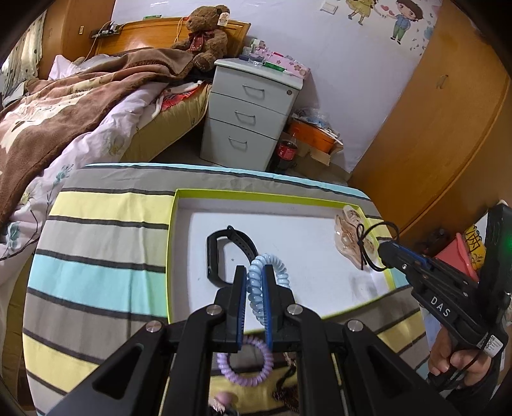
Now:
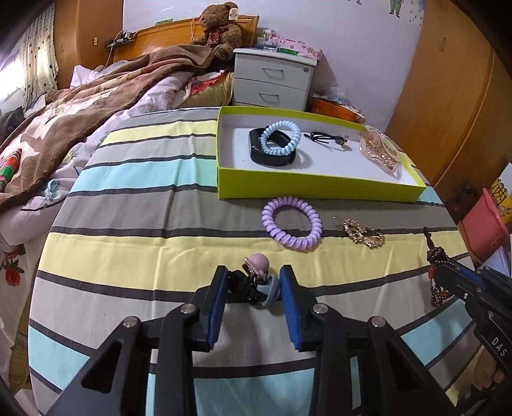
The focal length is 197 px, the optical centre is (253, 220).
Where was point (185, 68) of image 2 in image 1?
[160, 78]
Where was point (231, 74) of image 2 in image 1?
[208, 86]
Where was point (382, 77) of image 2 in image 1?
[368, 103]
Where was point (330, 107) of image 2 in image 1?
[308, 130]
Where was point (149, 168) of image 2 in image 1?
[101, 277]
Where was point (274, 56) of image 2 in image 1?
[257, 74]
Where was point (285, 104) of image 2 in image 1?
[261, 127]
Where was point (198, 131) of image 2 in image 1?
[150, 217]
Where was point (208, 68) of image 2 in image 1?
[185, 78]
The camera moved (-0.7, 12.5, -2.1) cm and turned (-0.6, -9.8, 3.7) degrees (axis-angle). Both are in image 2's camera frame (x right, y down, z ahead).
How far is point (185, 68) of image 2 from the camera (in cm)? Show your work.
Same point in image 1: (160, 78)
Lens distortion: too large to triangulate
Depth: about 63.1 cm
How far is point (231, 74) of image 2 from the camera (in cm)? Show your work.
Same point in image 1: (208, 86)
Lens distortion: too large to triangulate
Depth: about 82.9 cm
